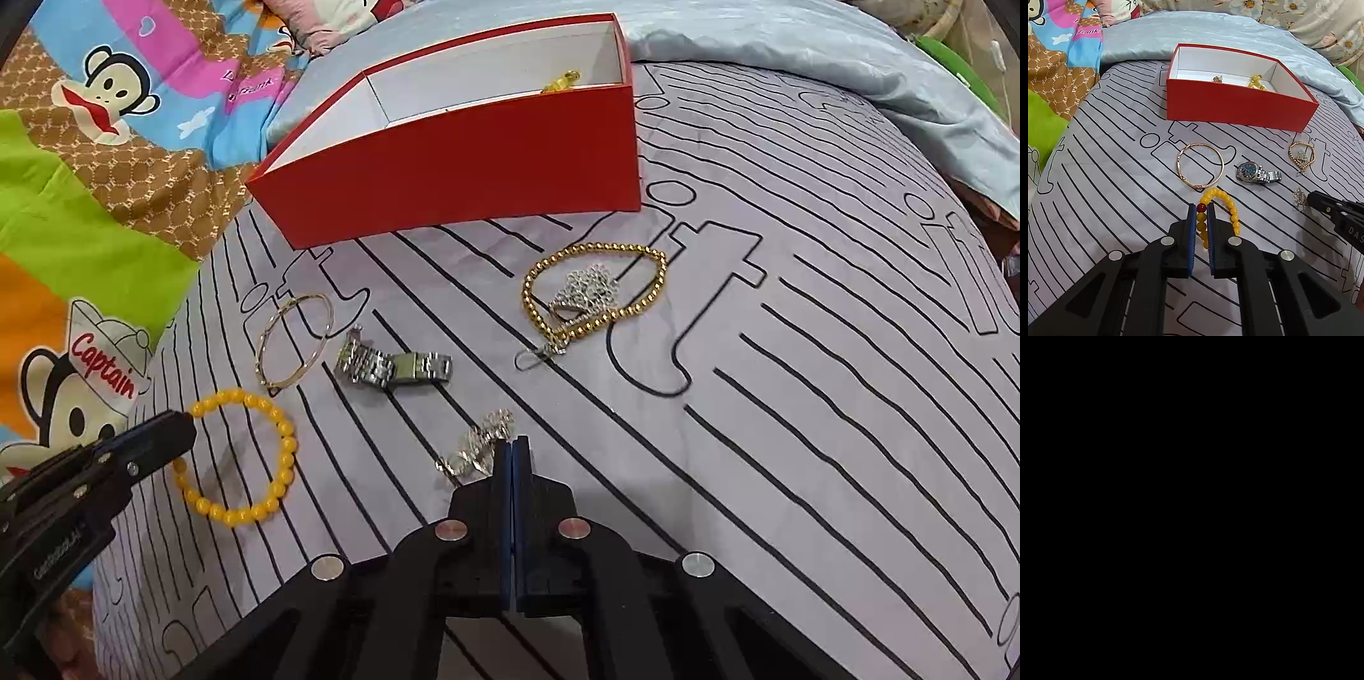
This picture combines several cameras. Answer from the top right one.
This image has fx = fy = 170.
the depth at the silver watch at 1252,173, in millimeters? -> 182
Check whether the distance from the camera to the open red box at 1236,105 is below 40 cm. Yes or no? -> Yes.
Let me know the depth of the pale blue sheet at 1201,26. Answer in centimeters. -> 53.2
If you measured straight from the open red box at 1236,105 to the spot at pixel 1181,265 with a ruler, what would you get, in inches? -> 7.9
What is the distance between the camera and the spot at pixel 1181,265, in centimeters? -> 6.4
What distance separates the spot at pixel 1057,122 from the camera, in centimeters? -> 23.9
